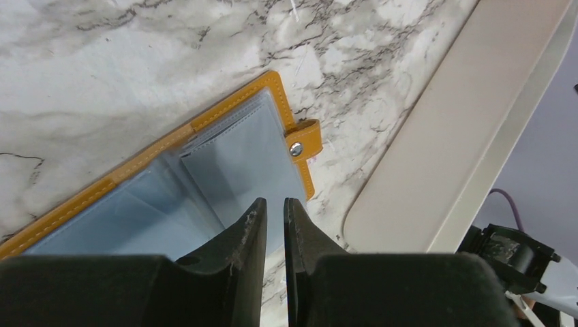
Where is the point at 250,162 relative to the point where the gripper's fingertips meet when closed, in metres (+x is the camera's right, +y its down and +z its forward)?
(-0.016, -0.021, 0.016)

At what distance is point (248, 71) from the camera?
15.8cm

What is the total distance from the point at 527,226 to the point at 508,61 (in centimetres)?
59.6

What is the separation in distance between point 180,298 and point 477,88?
307 millimetres

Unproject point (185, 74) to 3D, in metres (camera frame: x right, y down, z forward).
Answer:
(-0.049, -0.043, 0.136)

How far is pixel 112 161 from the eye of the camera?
12.8 centimetres

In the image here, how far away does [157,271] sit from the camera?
34mm

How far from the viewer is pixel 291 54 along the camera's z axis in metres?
0.173

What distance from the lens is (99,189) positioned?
12.5cm

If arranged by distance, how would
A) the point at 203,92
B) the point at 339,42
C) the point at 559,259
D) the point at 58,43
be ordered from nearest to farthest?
the point at 58,43 → the point at 203,92 → the point at 339,42 → the point at 559,259

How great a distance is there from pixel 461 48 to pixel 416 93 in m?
0.067

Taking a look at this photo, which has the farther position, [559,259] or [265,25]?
[559,259]

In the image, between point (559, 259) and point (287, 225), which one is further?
point (559, 259)

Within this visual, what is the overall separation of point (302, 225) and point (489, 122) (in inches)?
8.84

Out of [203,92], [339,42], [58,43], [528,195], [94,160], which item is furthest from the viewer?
[528,195]

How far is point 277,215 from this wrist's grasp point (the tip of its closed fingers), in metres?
0.047

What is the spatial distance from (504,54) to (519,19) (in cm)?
4.3

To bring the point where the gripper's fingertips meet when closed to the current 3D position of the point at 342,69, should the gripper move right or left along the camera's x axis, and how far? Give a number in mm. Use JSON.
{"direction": "right", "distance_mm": 43}

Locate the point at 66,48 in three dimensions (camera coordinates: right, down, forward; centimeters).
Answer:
(-8.0, -4.2, 10.4)

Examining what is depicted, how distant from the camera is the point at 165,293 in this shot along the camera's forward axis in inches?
1.43

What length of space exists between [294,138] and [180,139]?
2.65 inches

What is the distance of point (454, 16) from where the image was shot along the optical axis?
29.3 cm

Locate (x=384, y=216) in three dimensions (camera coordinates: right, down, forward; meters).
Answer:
(0.081, 0.044, 0.260)

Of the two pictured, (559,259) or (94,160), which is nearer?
(94,160)

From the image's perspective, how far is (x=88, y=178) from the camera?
124 mm

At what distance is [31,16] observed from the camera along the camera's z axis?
0.314ft

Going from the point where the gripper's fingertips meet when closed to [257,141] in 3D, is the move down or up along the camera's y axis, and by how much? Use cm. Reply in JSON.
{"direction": "up", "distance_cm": 3.3}
